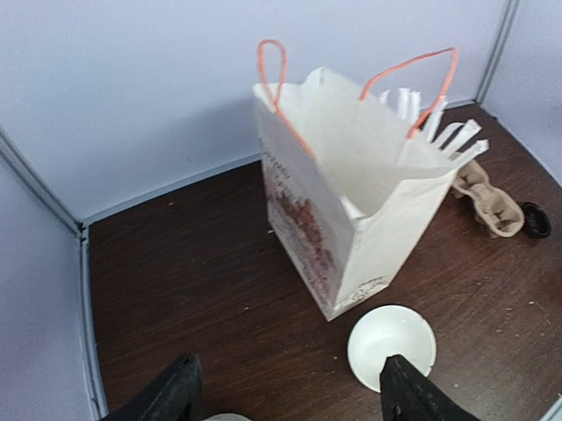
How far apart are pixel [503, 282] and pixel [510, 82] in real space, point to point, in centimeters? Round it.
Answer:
I get 62cm.
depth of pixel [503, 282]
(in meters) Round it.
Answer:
It's 0.43m away.
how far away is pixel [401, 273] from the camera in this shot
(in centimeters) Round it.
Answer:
Looks like 46cm.
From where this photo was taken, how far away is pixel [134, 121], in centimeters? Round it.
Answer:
Estimated at 45cm.
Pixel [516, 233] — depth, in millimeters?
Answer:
Maybe 484mm.
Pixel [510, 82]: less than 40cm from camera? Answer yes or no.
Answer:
No.
